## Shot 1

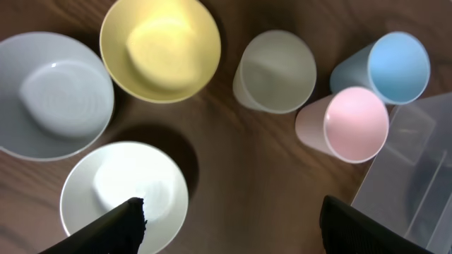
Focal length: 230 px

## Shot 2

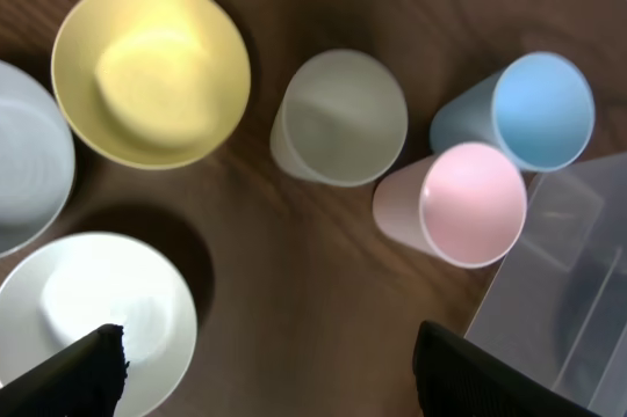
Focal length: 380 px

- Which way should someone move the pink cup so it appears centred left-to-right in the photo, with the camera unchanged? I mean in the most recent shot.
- Left.
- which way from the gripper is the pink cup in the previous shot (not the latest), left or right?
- Right.
